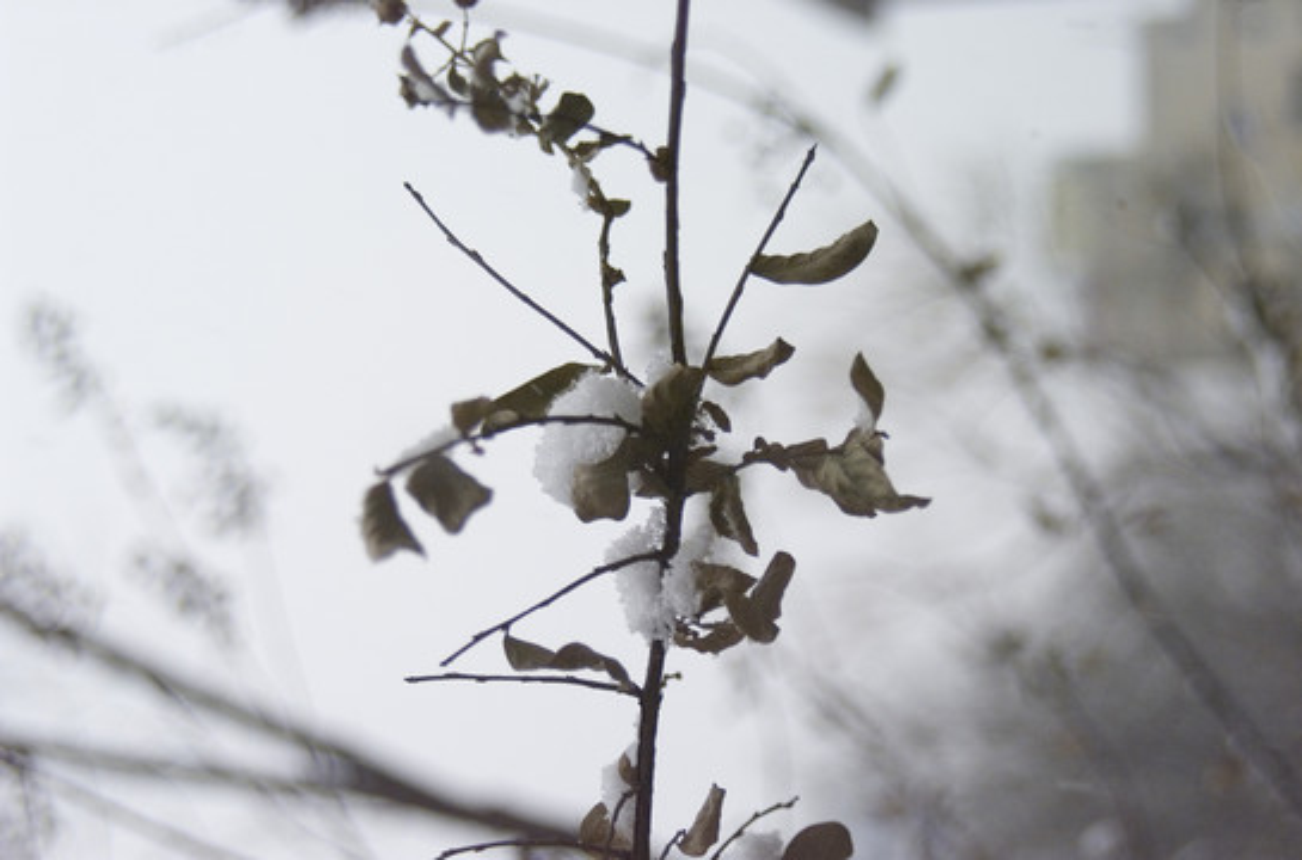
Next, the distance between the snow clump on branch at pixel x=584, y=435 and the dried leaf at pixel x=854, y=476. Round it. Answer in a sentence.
It comes to 6 centimeters.
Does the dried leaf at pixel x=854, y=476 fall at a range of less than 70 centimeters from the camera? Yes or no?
Yes.
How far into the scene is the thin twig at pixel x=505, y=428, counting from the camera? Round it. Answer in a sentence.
The thin twig at pixel x=505, y=428 sits about 37 centimeters away.
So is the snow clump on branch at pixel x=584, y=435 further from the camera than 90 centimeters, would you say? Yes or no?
No.
